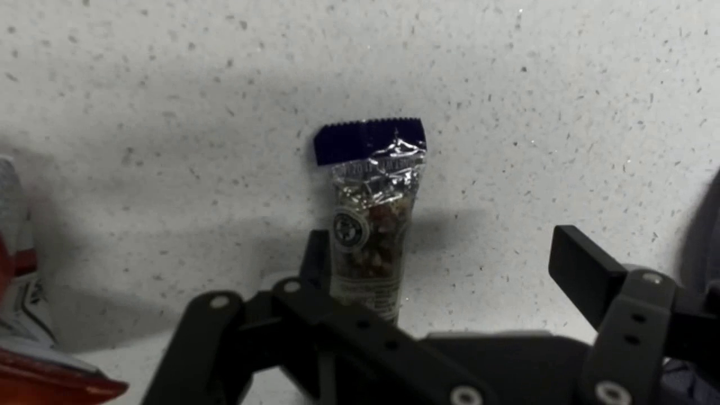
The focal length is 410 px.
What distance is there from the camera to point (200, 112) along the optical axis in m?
0.157

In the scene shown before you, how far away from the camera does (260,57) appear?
0.500 ft

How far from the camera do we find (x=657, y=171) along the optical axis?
202 mm

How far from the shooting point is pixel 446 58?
0.163 m

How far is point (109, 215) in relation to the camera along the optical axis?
0.550 ft

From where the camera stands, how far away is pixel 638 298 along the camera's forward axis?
0.328 feet

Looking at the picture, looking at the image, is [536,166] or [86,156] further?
[536,166]

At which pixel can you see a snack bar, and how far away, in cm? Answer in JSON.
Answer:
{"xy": [371, 242], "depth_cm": 17.2}

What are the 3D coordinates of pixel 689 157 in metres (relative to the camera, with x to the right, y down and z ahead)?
(0.159, -0.020, 0.201)

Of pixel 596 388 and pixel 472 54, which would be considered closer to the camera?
pixel 596 388

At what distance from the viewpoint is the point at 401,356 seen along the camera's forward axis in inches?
3.12

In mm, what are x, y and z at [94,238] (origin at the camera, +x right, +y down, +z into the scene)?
(-112, 17, 171)

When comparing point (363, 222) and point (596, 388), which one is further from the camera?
point (363, 222)

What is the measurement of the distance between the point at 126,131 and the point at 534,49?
0.537 feet

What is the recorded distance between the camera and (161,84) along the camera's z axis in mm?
151

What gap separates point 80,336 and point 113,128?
10.2 centimetres

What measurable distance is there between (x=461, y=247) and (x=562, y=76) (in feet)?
0.290

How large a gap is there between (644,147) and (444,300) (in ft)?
0.398
